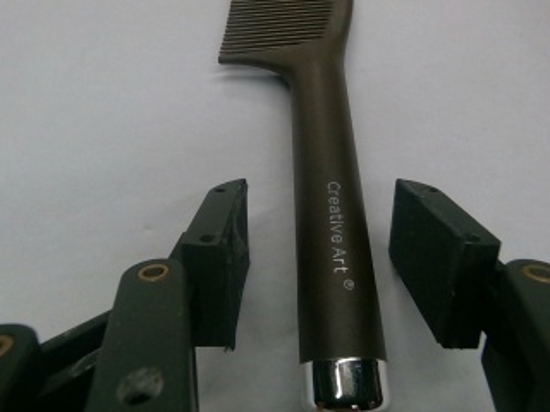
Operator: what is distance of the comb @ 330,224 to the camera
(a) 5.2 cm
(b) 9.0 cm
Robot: b
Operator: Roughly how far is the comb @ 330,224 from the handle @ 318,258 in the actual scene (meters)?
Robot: 0.009 m
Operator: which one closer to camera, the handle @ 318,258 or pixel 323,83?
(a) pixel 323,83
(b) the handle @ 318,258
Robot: b
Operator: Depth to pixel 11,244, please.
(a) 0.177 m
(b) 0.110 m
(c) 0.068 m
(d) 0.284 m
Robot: b
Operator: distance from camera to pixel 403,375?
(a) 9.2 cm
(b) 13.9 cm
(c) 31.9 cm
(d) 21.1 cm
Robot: a
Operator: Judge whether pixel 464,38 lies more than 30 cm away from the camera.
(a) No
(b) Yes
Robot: a
